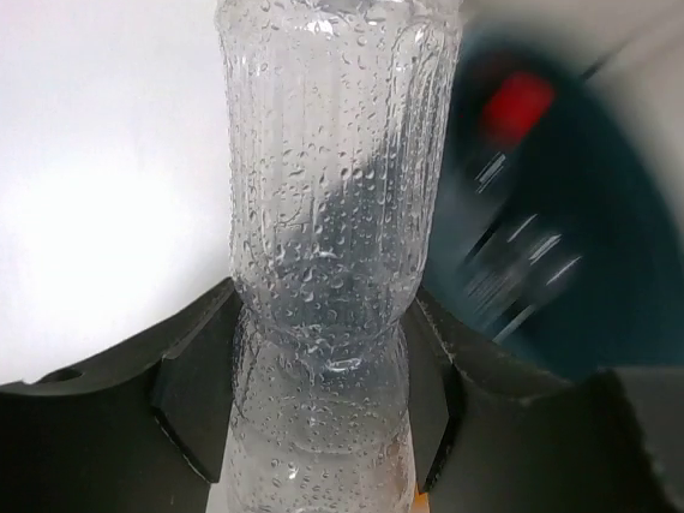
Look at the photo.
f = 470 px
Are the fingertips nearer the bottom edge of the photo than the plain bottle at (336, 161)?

Yes.

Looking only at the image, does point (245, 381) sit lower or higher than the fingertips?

Lower.

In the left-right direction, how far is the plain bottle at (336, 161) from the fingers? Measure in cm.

0.5 centimeters to the right.

